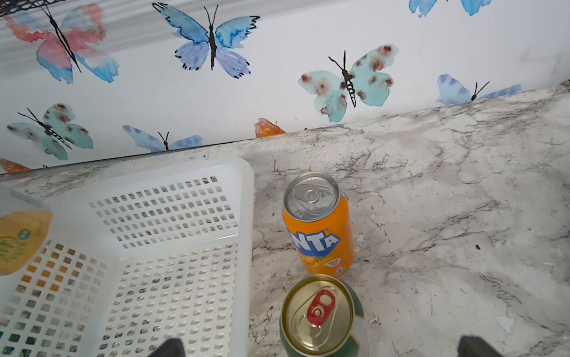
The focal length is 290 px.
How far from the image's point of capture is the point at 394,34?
0.406 metres

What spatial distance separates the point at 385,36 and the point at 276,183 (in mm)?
252

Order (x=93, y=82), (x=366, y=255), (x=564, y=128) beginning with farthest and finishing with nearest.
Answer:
(x=93, y=82), (x=564, y=128), (x=366, y=255)

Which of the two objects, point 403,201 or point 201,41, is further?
point 201,41

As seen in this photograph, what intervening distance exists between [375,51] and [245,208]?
0.296 m

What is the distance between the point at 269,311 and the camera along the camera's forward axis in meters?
0.332

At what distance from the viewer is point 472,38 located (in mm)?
398

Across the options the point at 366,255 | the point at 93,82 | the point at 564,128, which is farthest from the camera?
the point at 93,82

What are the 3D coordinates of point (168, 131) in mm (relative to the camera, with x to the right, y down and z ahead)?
(-207, -77, 556)

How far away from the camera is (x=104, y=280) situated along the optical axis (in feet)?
1.290

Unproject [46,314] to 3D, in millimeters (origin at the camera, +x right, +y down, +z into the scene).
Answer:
(-247, 134, 328)

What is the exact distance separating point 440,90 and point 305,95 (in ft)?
0.709

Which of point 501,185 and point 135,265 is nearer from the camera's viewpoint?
point 501,185

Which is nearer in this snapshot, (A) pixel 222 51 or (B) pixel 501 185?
(B) pixel 501 185

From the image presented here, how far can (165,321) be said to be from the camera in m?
0.352

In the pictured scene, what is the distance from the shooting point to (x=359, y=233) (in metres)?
0.361

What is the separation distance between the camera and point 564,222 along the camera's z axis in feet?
0.978

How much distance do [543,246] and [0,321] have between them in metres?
0.546

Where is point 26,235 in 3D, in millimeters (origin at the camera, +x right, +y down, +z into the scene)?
(-213, 45, 265)

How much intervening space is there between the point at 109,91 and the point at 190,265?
315 millimetres

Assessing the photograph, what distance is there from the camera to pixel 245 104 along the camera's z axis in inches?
19.88

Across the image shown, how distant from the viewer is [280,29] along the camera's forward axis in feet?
1.390

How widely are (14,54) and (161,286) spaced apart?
0.401 m
